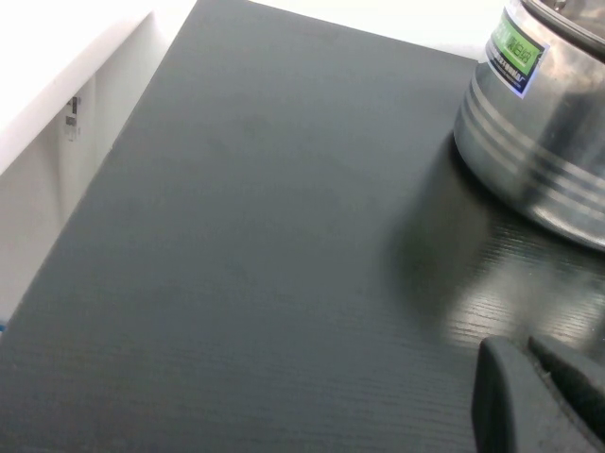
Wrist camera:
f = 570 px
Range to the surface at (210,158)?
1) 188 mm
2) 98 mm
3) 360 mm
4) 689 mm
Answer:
3) 360 mm
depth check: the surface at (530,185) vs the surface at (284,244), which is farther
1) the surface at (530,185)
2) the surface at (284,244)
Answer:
1) the surface at (530,185)
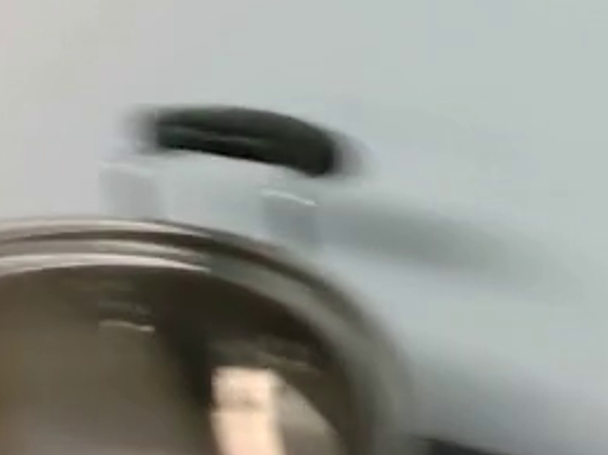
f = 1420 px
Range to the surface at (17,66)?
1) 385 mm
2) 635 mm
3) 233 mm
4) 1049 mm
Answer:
2) 635 mm
